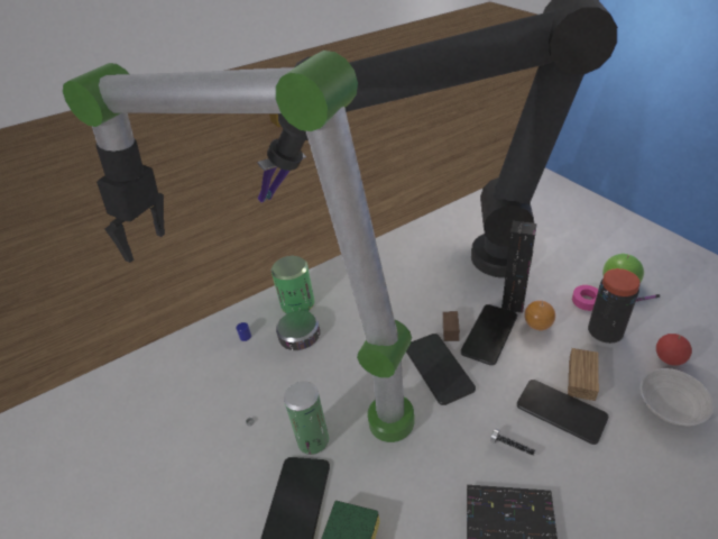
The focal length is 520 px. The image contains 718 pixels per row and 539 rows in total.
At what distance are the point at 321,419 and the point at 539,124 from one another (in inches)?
25.41

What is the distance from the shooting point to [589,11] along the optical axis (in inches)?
31.02

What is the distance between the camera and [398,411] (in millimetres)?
846

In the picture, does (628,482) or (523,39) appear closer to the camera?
(628,482)

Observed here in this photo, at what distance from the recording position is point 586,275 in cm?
113.1

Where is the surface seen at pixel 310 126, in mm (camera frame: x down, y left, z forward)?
(-146, 49, 538)

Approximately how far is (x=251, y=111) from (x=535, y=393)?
0.665m

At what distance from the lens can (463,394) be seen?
919mm

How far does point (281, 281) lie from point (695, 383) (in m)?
0.784

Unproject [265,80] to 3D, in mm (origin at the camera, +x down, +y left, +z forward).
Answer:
(-196, 96, 551)

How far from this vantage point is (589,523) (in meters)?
0.737

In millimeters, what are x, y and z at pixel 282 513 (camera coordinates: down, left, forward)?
(366, 114, 794)

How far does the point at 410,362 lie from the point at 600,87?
825mm

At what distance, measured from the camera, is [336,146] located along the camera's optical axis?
55.9 cm

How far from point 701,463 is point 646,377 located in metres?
0.155

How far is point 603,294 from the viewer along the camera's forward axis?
923 mm

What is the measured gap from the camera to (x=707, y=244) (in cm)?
115.2

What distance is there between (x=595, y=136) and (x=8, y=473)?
141.6 centimetres

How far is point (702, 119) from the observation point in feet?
3.442
